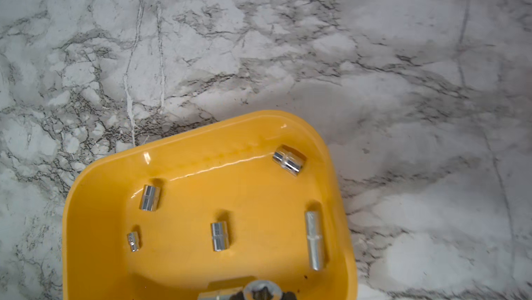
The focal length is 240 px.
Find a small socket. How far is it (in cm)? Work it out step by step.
Position in the image: (219, 228)
Opposite edges: (218, 222), (221, 250)
Span in the image = √((221 − 218)² + (250 − 222)²) = 28 px
Real span ≈ 2.6 cm
Distance = focal length × real span / span in the image = 240 × 2.6 / 28 = 22.3 cm
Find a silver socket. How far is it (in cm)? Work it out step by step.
Position in the image: (151, 191)
Opposite edges: (146, 210), (152, 186)
Span in the image = √((152 − 146)² + (210 − 186)²) = 25 px
Real span ≈ 2.5 cm
Distance = focal length × real span / span in the image = 240 × 2.5 / 25 = 24.0 cm
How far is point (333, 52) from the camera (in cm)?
24.1
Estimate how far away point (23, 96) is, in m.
0.352
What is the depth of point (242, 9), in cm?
27.5
